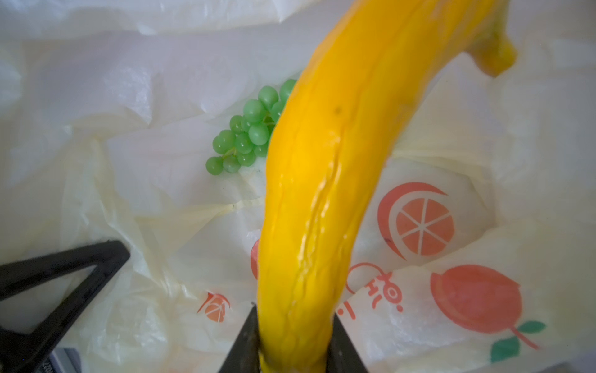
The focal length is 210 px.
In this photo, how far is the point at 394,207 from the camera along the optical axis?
0.609 ft

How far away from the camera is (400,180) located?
7.39 inches

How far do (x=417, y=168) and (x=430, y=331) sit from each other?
0.389 feet

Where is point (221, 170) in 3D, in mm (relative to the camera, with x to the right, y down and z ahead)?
(-75, -27, 221)

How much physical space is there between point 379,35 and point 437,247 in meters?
0.177

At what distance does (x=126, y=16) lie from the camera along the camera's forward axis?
0.067m

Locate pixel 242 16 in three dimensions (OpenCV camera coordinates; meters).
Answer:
(-0.017, -0.058, 0.071)

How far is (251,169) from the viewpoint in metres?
0.227

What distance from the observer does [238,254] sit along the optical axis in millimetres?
213

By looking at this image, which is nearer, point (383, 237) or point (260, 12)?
point (260, 12)

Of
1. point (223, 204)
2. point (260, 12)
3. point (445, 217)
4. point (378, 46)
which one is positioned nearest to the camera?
point (378, 46)

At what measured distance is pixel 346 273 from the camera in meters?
0.060

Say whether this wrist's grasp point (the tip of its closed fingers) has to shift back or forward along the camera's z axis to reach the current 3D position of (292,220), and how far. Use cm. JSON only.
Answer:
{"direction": "back", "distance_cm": 3.9}

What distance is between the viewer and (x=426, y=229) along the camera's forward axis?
178 mm

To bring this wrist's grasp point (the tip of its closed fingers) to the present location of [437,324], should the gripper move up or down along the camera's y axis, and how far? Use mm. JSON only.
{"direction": "down", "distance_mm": 24}

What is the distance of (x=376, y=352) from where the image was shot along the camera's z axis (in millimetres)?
141

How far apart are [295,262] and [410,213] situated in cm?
16.3

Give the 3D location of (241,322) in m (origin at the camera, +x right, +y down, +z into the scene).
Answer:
(-0.039, 0.089, 0.161)

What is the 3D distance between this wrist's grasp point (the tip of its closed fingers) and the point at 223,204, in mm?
157

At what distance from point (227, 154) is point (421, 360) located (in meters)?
0.215

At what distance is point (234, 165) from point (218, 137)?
30mm

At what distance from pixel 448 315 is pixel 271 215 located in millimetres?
141

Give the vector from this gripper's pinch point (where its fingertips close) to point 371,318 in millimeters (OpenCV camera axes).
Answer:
(58, 30, 54)

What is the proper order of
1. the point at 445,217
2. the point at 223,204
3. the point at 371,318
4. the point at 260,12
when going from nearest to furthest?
1. the point at 260,12
2. the point at 371,318
3. the point at 445,217
4. the point at 223,204

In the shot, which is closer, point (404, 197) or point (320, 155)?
point (320, 155)

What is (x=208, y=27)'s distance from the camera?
0.243 ft

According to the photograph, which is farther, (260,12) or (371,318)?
(371,318)
